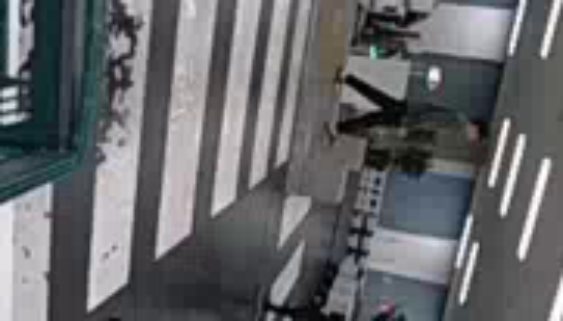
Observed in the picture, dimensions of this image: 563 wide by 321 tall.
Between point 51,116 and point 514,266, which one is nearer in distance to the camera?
point 51,116

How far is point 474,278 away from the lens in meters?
12.022

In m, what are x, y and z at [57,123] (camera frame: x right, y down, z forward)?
(-0.149, -0.025, 0.439)

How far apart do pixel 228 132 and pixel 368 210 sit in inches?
460.16

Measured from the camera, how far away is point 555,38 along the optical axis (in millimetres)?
10078

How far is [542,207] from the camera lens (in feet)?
26.865

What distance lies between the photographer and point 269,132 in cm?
547.7

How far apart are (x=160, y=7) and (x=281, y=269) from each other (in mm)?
5127

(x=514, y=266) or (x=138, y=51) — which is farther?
(x=514, y=266)

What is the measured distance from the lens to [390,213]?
16.058 meters

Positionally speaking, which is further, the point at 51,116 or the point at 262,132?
the point at 262,132

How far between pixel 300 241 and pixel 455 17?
825.2 cm

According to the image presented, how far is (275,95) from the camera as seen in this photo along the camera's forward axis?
5477mm

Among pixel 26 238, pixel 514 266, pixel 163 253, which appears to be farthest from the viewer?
pixel 514 266

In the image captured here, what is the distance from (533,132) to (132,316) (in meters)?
7.975

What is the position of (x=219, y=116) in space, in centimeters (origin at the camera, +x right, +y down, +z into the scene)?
(-37.8, -25.1, 401.5)

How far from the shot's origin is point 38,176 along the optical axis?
401 mm

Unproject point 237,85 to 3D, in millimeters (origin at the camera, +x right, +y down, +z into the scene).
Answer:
(-288, -460, 4309)

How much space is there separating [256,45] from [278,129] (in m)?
1.351

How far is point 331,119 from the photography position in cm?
765.6

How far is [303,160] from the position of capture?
692.0cm

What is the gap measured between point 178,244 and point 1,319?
9.989 ft

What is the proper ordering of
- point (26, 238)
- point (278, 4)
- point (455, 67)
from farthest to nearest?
point (455, 67), point (278, 4), point (26, 238)
